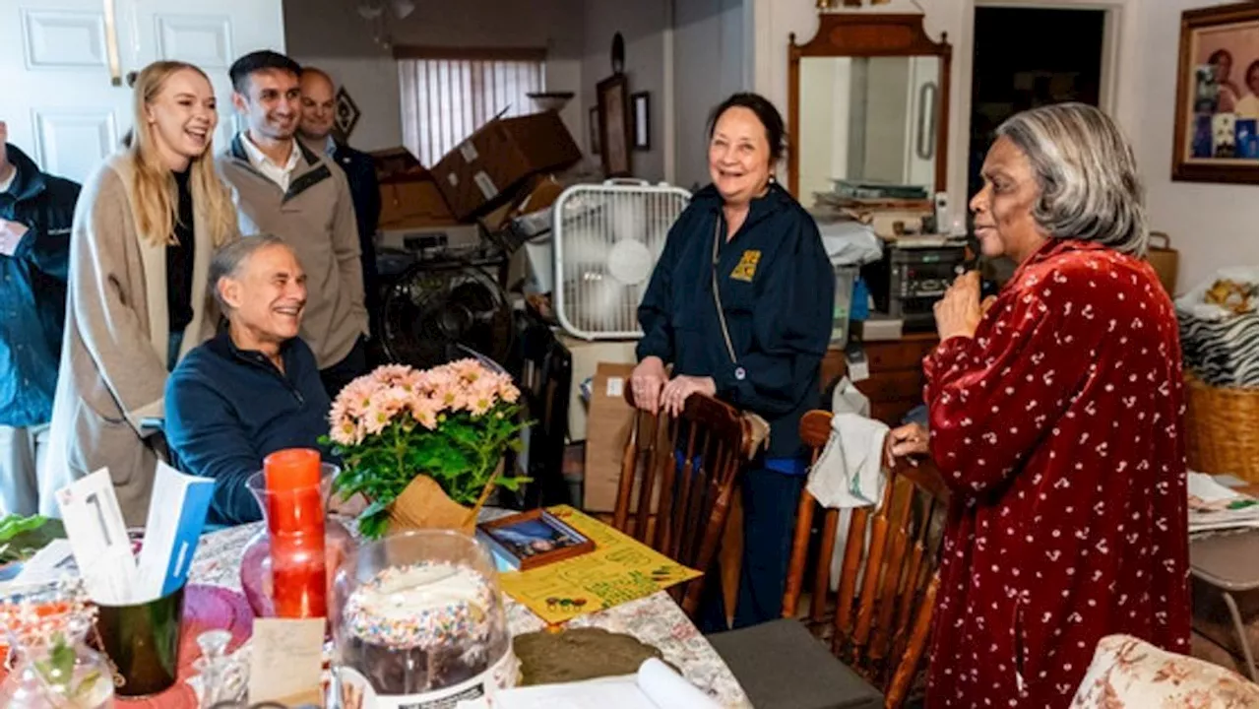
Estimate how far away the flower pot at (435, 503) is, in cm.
139.6
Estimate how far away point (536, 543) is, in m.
1.618
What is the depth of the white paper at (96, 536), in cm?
115.2
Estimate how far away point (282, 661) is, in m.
1.095
